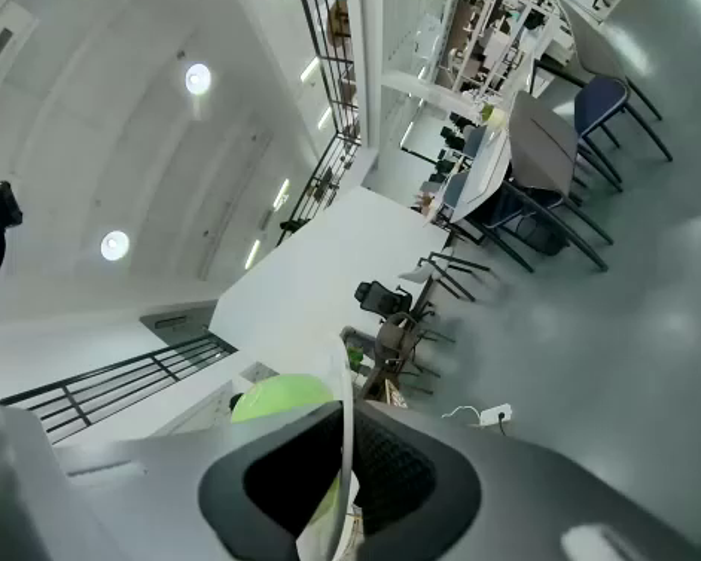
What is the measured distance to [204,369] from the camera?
10.768 ft

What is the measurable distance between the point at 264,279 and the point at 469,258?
12.095ft

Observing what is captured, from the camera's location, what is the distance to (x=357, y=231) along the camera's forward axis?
4160 mm

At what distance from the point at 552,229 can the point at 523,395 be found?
1044 mm

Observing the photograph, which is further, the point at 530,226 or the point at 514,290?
the point at 514,290

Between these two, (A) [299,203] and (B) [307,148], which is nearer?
(A) [299,203]

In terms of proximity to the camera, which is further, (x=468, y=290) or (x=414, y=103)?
(x=414, y=103)

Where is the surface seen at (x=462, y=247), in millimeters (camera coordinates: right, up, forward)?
(1773, 534, 3375)

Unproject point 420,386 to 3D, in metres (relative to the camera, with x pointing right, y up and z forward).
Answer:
(0.825, -1.231, 2.414)

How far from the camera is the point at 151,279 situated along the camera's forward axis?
493.5cm

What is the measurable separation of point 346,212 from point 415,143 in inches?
188.21

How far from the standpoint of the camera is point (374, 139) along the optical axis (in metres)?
5.284

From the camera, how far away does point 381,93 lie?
12.321 ft

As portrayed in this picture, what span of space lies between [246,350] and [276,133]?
6.830 metres

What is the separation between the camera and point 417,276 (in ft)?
7.651

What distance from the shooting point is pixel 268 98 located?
503.7 centimetres

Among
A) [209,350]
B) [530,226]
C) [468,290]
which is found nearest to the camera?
[530,226]

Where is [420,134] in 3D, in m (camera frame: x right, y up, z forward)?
(2.373, 4.971, 6.815)

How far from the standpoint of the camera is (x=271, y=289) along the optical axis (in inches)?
170.72

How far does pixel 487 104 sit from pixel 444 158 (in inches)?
265.46

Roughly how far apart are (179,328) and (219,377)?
3.951 m

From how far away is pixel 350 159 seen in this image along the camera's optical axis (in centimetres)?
618.8

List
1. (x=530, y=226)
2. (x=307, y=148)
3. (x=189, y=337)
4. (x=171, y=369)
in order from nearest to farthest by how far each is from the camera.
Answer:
(x=530, y=226) → (x=171, y=369) → (x=189, y=337) → (x=307, y=148)
